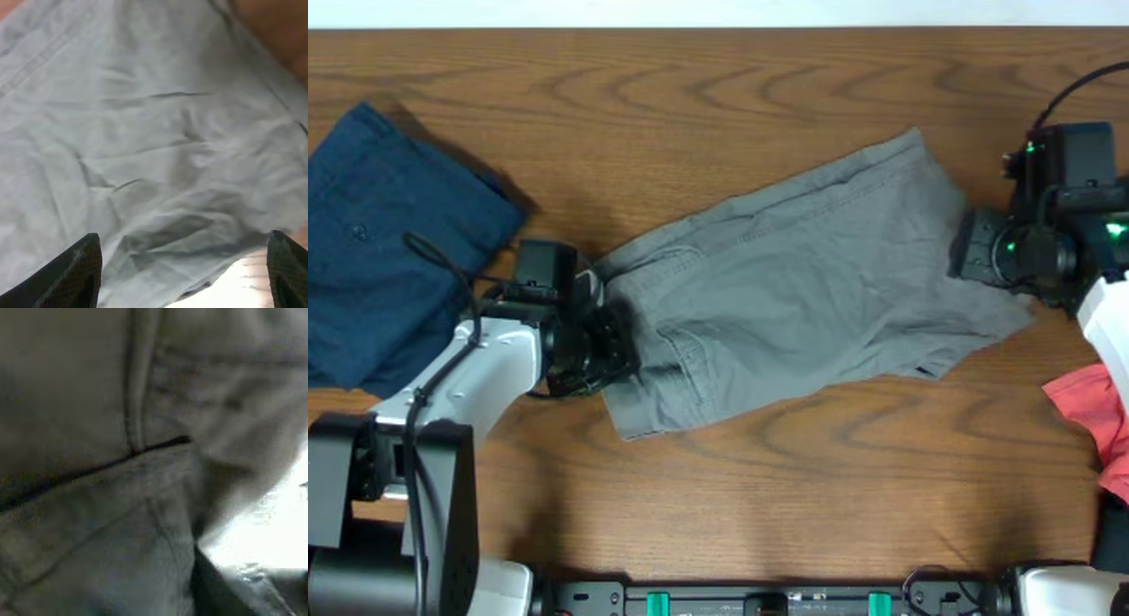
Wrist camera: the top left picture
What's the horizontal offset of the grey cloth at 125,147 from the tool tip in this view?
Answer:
left by 5 centimeters
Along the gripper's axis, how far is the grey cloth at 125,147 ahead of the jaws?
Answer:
17 centimeters
